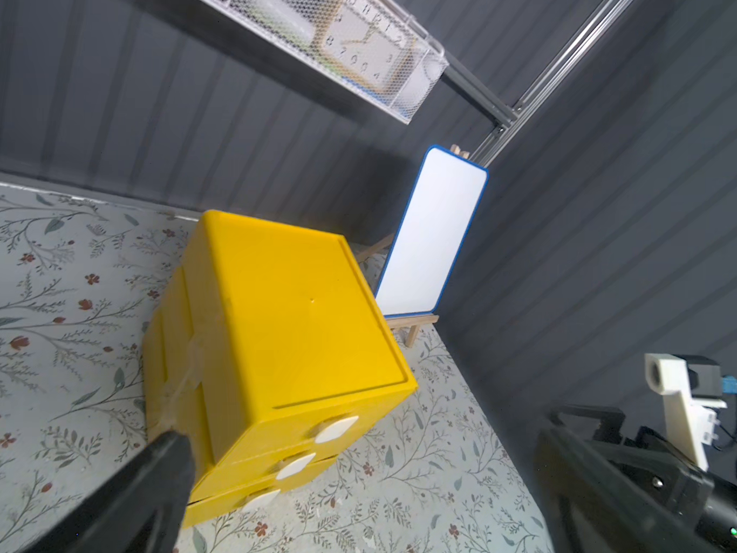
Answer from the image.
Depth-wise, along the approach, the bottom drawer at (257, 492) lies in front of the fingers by 6.5 in.
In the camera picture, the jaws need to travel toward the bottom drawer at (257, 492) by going down.
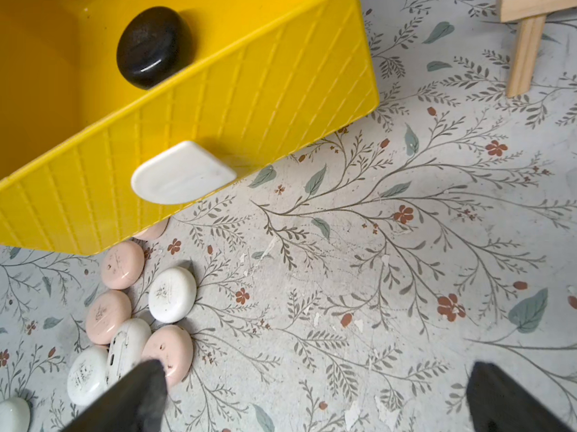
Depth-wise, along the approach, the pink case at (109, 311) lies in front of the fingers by 7.2 in.
